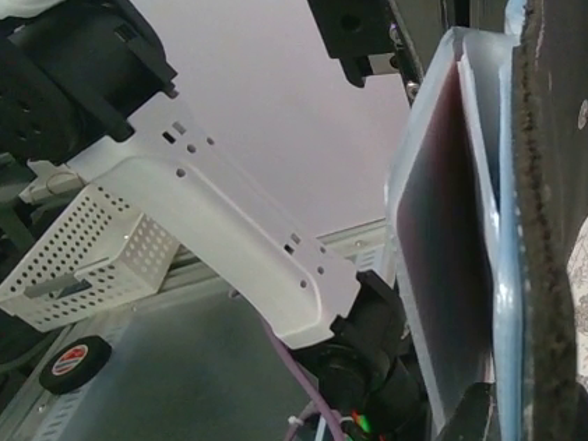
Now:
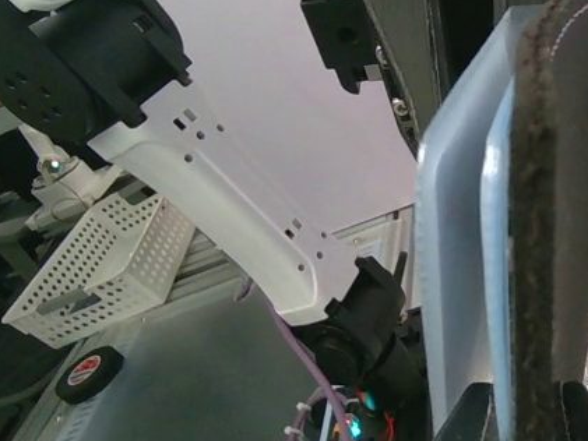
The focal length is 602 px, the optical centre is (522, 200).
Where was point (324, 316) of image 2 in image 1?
[330, 334]
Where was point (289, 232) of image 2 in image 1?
[289, 247]
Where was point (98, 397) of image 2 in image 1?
[83, 389]
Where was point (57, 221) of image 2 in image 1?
[52, 195]
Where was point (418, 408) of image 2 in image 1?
[415, 433]
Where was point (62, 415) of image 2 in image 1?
[44, 405]
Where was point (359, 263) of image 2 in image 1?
[360, 277]
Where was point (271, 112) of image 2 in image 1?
[279, 106]
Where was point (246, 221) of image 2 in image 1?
[247, 238]
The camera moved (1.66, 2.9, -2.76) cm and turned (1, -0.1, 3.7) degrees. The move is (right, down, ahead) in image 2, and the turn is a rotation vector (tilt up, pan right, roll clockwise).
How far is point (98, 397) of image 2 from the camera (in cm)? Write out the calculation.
Match in image 1: (83, 389)
Lens distortion: too large to triangulate
Depth by eye ≈ 75.0 cm
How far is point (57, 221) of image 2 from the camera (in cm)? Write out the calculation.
Match in image 1: (52, 195)
Lens distortion: small
Without the rotation = (52, 195) rotated by (-1, 0.1, -3.7) degrees = (54, 236)
Shift in y = 236 − 221 = 15 px
Pixels from centre = 236 − 200 = 36 px
Depth = (focal length × move down − pixels from centre × move ahead) ÷ shift = (602 × 2.9 − 36 × (-2.76)) ÷ 15 = (1745.8 − (-99.36)) ÷ 15 = 1845.16 ÷ 15 = 123.0 cm
